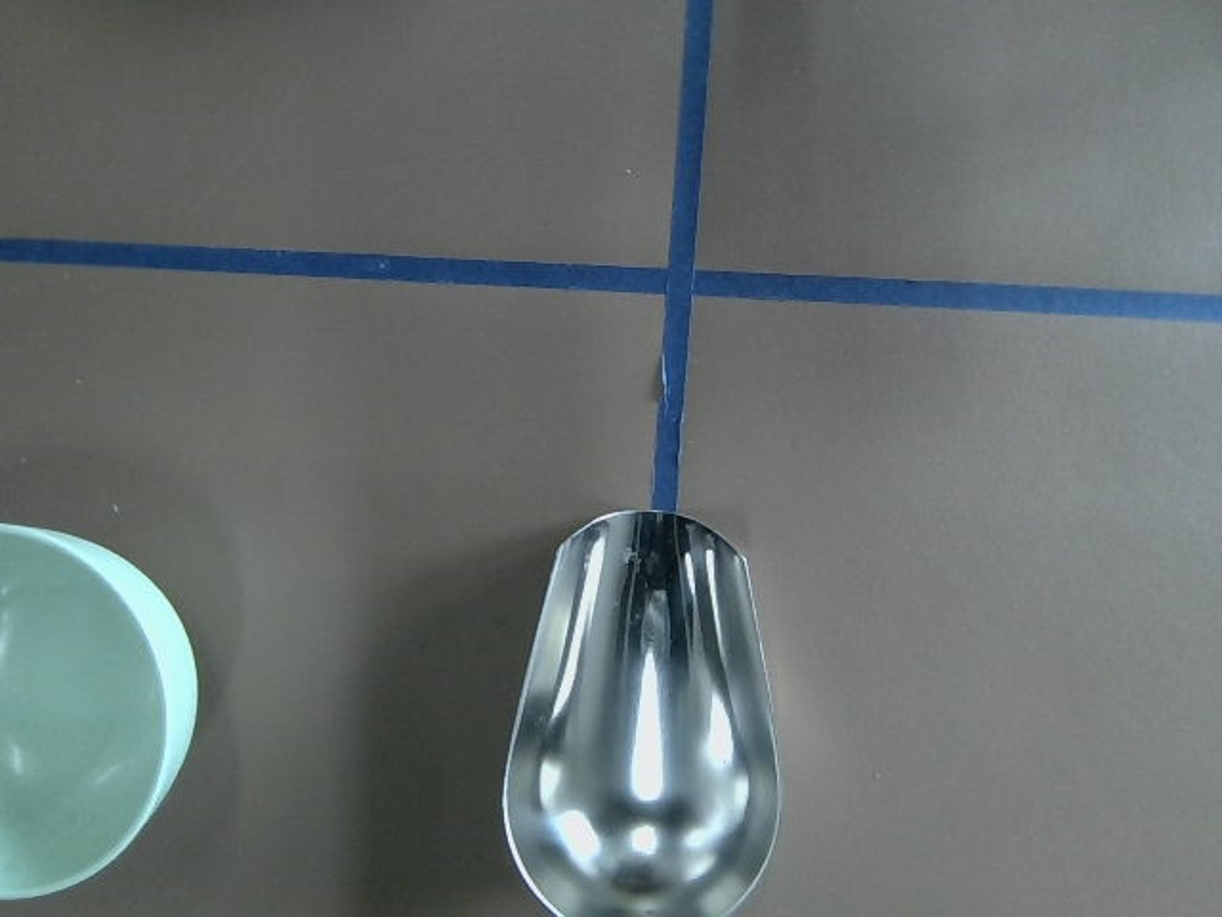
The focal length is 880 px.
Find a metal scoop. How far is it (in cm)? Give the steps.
Location: (642, 782)
Endpoints: (518, 714), (770, 714)
Span in the image = 770 − 518 = 252 px
Actual span ≈ 9.4 cm
Depth = focal length × actual span ÷ span in the image = 880 × 9.4 ÷ 252 = 32.8 cm
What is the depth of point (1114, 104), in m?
0.328
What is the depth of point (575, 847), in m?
0.322
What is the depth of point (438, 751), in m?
0.360
